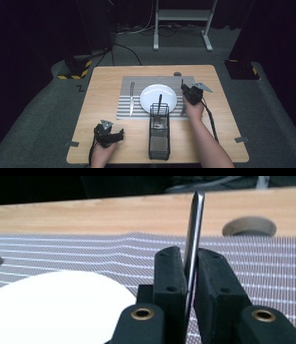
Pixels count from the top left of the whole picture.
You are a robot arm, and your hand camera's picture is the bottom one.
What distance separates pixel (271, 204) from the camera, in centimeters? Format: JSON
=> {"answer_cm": 28.4}
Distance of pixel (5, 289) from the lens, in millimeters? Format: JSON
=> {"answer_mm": 254}
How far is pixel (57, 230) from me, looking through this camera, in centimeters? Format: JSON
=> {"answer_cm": 36.3}
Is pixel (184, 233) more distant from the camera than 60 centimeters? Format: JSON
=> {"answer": false}
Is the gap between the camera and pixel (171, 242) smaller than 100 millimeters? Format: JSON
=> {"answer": false}
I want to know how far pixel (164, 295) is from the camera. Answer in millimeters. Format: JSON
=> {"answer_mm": 76}
